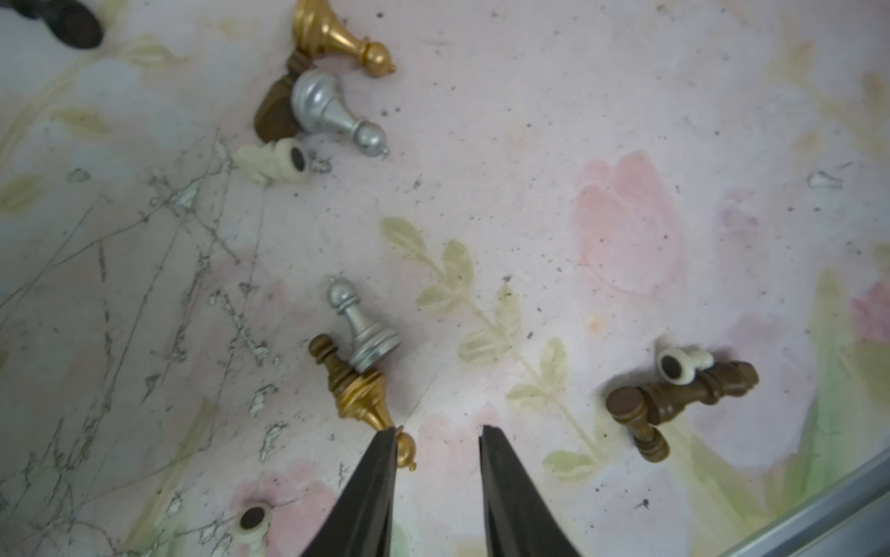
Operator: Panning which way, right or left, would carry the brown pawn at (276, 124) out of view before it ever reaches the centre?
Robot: right
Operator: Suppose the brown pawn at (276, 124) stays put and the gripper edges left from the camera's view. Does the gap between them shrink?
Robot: yes
